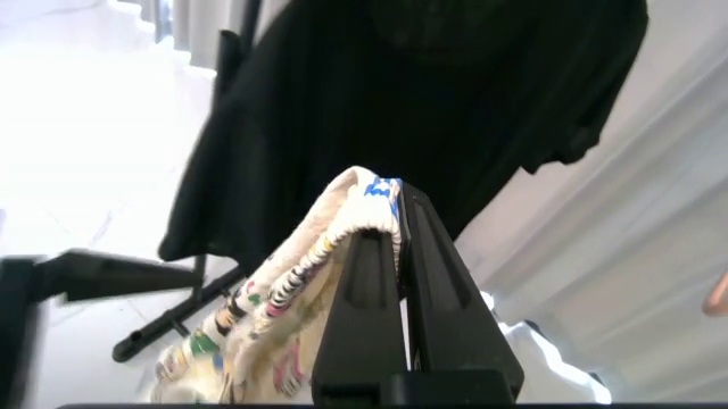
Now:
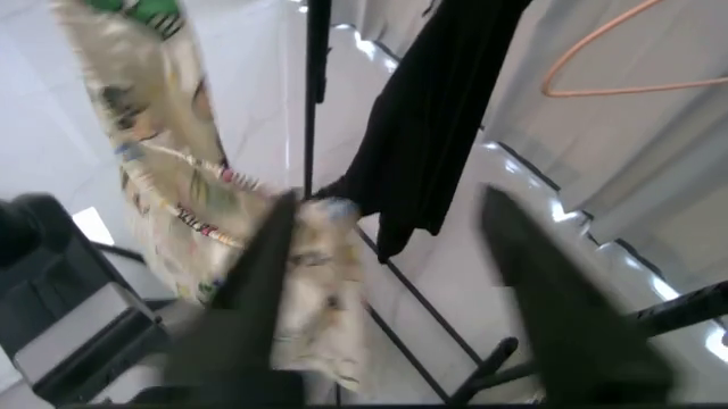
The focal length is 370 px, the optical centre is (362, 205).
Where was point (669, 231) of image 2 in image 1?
[563, 306]
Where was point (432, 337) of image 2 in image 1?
out of view
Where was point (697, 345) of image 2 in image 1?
out of view
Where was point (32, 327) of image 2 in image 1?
out of view
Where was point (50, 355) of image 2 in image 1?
out of view
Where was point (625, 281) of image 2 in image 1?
[530, 357]
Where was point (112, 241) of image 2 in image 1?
out of view
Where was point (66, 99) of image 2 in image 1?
out of view
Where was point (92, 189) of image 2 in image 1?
out of view
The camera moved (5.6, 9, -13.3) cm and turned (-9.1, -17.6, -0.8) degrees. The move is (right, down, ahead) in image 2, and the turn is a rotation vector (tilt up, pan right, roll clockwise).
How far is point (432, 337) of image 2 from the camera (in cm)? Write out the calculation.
Same point in image 1: out of view, so can't triangulate
Depth by eye ~ 104.8 cm
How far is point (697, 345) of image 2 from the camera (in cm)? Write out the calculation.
Same point in image 1: out of view, so can't triangulate
Depth by eye ~ 114.9 cm
